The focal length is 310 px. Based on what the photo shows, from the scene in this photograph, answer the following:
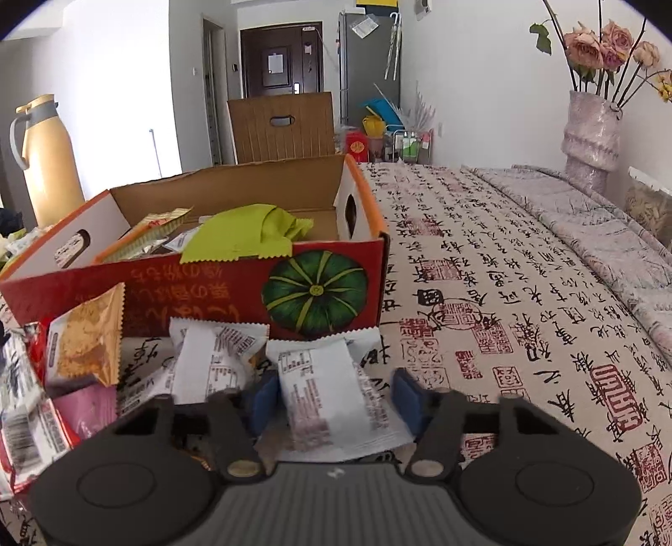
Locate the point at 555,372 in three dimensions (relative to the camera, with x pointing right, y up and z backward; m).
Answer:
(0.143, -0.045, -0.165)

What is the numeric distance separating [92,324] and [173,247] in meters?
0.11

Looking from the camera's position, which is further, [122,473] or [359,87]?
[359,87]

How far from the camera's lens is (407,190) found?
0.45 meters

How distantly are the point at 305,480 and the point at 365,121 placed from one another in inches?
110.73

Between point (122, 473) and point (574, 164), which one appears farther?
point (574, 164)

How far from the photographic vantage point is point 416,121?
2.00 m

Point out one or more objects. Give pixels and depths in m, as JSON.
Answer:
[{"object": "red box", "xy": [218, 290], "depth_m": 0.165}, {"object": "white snack packet", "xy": [331, 390], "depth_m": 0.119}]

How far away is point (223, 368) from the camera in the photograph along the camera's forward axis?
0.478 ft

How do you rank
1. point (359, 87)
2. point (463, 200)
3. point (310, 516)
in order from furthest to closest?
1. point (359, 87)
2. point (463, 200)
3. point (310, 516)

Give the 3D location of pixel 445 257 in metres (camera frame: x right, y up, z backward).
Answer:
(0.102, 0.044, -0.281)

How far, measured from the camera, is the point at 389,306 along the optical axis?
0.733 ft

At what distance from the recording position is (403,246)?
29.6 cm

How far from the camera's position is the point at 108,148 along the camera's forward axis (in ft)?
6.86

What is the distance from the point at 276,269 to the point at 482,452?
0.14 metres

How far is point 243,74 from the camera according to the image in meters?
3.50

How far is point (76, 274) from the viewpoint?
147mm

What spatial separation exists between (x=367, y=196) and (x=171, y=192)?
0.27 m
